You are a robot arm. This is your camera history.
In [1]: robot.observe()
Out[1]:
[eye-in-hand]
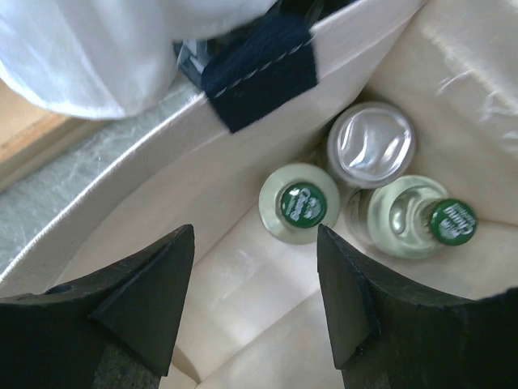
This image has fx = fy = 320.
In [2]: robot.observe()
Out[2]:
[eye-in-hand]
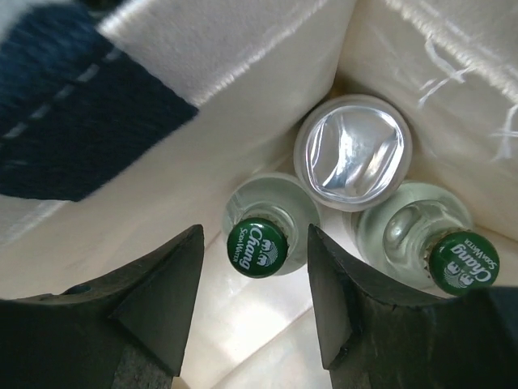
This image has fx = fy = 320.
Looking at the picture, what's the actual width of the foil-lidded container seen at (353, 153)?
~53 millimetres
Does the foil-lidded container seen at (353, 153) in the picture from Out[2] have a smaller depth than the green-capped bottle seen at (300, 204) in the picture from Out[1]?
yes
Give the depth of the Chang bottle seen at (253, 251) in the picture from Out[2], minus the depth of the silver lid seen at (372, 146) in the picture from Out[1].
-64 millimetres
